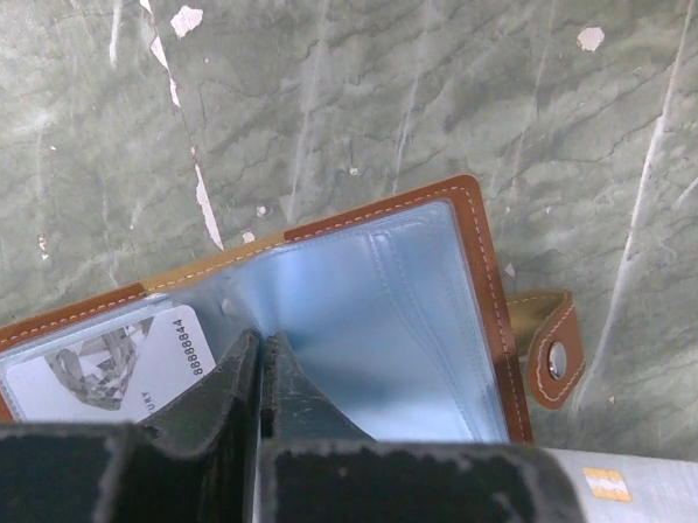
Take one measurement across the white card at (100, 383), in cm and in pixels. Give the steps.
Actual span: about 5.8 cm
Opposite edges: (16, 414), (207, 345)
Apparent span = sqrt((207 - 16)^2 + (414 - 345)^2) = 203 px
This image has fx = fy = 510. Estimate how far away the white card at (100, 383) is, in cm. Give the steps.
Depth = focal length * actual span / apparent span = 510 * 5.8 / 203 = 14.6 cm
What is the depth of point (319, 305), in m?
0.141
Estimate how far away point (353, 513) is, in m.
0.031
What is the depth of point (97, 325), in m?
0.141
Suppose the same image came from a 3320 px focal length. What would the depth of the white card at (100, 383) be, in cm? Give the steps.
Depth = focal length * actual span / apparent span = 3320 * 5.8 / 203 = 94.9 cm
